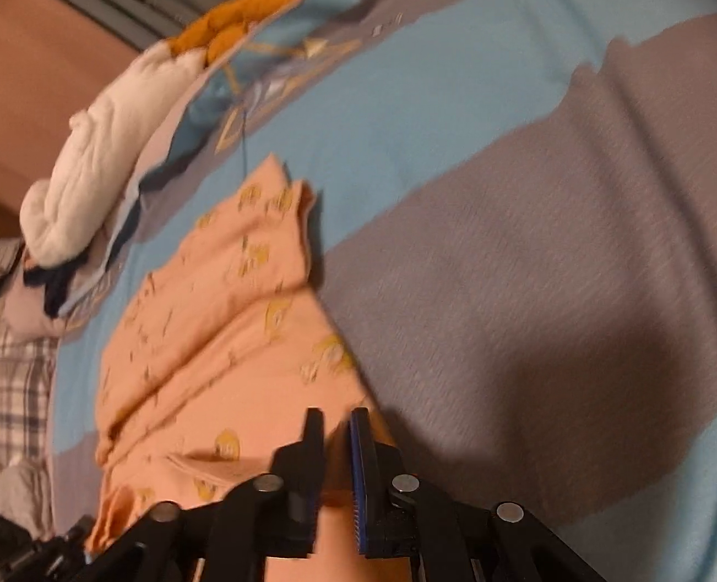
Tell me how far into the scene the point at (340, 65) sits, measured from the camera. Use mm. Roughly is fine.

329 millimeters.

What's the z-distance of the point at (177, 373) from the camera? Use mm. Roughly is fine.

233 millimeters.

The point at (188, 74) is less than 1200 millimeters from camera, true?

Yes.

Which one is less deep in the scene, the point at (110, 345) or the point at (82, 307)?

The point at (110, 345).

quick check: the point at (461, 494) or the point at (373, 380) closer to cam?

The point at (461, 494).

